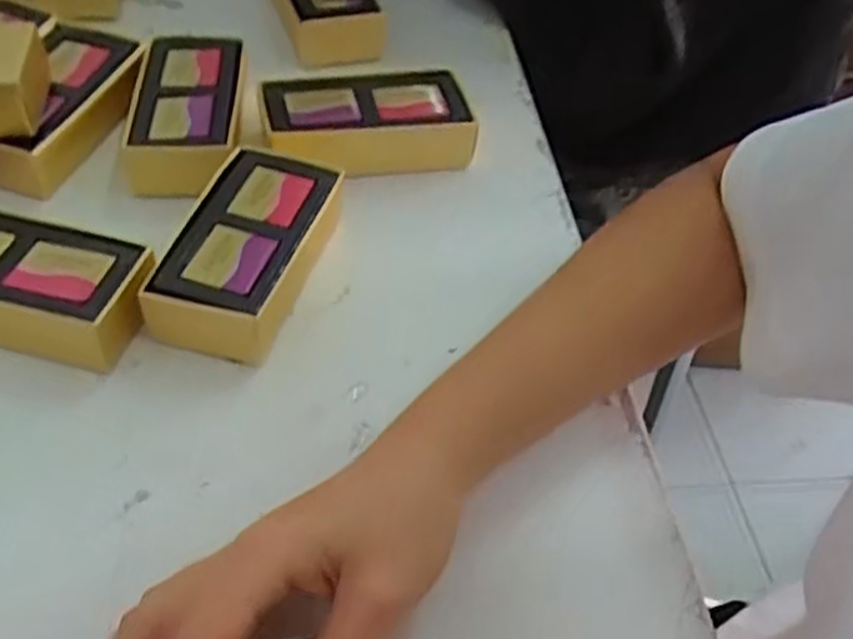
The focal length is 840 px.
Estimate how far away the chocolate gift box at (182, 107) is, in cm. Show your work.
Endpoints: (180, 35), (180, 198)
Physical size ≈ 9.3 cm
Apparent size = 198 - 35 = 163 px
Distance = focal length * physical size / apparent size = 840 * 9.3 / 163 = 47.9 cm
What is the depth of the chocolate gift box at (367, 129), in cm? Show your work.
Endpoints: (263, 131), (475, 120)
Physical size ≈ 12.2 cm
Apparent size = sqrt((475 - 263)^2 + (131 - 120)^2) = 212 px
Distance = focal length * physical size / apparent size = 840 * 12.2 / 212 = 48.3 cm
